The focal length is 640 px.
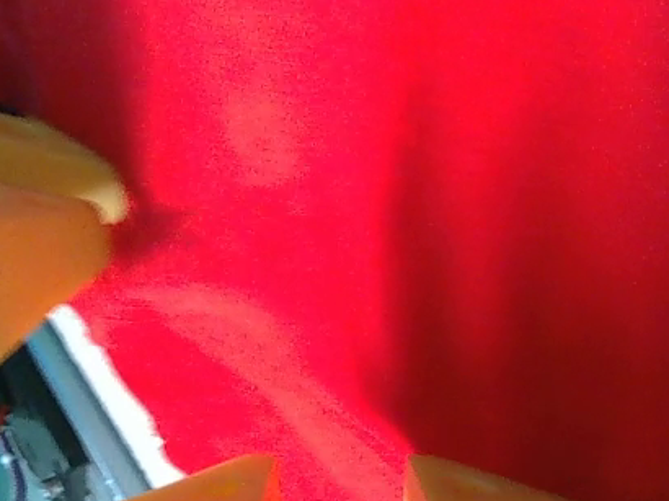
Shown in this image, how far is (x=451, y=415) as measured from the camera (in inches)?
3.87

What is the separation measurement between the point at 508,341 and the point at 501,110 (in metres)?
0.03

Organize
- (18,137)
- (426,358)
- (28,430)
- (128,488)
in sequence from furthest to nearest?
(28,430) > (128,488) > (18,137) > (426,358)

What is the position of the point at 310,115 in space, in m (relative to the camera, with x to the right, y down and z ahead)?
(-0.004, -0.022, 0.103)

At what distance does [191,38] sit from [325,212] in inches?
1.72

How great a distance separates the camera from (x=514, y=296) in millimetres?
86

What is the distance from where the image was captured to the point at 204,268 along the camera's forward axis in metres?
0.13

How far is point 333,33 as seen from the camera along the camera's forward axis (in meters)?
0.10

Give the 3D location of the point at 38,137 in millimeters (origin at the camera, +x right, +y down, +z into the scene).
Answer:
(-76, -29, 162)

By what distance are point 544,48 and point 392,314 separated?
4.5cm

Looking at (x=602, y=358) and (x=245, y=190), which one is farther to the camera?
(x=245, y=190)

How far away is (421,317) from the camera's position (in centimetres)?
9.7

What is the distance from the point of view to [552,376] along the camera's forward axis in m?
0.09

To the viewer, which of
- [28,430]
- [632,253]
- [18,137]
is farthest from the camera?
[28,430]

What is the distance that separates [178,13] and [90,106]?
0.05 metres

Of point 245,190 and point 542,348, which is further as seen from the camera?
point 245,190

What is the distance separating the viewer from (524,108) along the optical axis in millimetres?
78

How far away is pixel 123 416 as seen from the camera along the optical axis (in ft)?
0.78

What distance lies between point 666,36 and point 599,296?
30 mm

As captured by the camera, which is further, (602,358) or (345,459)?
(345,459)

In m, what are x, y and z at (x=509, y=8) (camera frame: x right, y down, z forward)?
(0.021, -0.029, 0.076)

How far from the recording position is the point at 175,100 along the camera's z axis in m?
0.13
